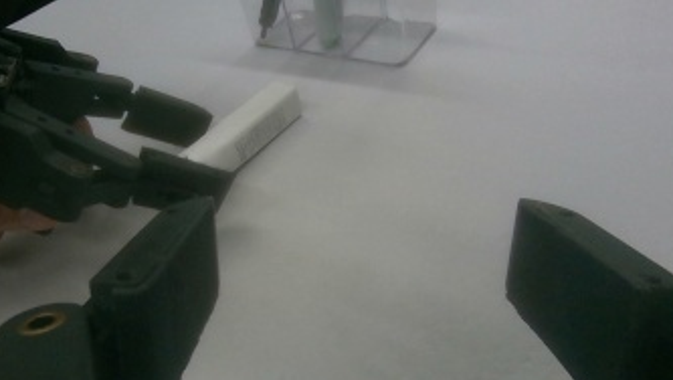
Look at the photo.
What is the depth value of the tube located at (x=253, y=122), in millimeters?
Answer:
The tube located at (x=253, y=122) appears at a camera distance of 233 mm.
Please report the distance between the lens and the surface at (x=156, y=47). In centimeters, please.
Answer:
The estimated depth of the surface at (x=156, y=47) from the camera is 36.4 cm.
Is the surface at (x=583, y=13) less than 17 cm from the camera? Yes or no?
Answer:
no
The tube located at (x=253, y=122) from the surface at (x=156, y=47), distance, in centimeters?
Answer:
Measured point to point, the tube located at (x=253, y=122) and the surface at (x=156, y=47) are 18.9 cm apart.
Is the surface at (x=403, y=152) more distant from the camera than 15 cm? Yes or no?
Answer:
yes
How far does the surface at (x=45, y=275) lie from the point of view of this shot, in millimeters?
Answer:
The surface at (x=45, y=275) sits 207 mm from the camera.
